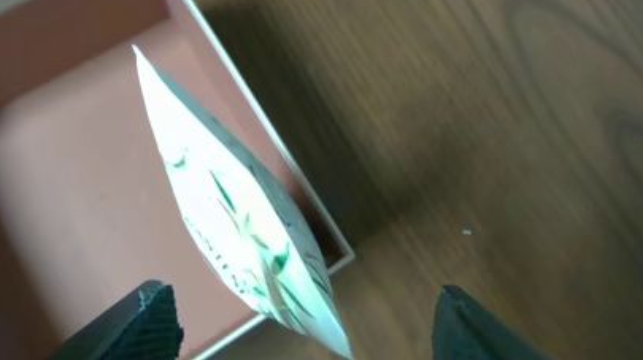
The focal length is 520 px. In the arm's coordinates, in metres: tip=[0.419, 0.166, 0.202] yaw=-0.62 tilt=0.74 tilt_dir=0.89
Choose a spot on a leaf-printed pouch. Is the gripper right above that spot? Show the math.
Leaf-printed pouch: pixel (245, 221)
Going straight down, the gripper lands at: (276, 311)
Error right in the picture ≈ -0.013 m
Error up in the picture ≈ 0.027 m
Picture right, in the arm's axes = (cos(yaw), sin(yaw)) = (cos(-0.62), sin(-0.62)) = (0.814, -0.581)
Picture up, in the arm's axes = (-sin(yaw), cos(yaw)) = (0.581, 0.814)
Move = error right · picture right + error up · picture up = -0.013 · (0.814, -0.581) + 0.027 · (0.581, 0.814) = (0.005, 0.030) m
Goal = tip + move = (0.419, 0.166) + (0.005, 0.030) = (0.424, 0.196) m
Distance to move = √(0.005² + 0.030²) = 0.030 m
Lined up (within 0.02 m)? 0.030 ≥ 0.02, so no
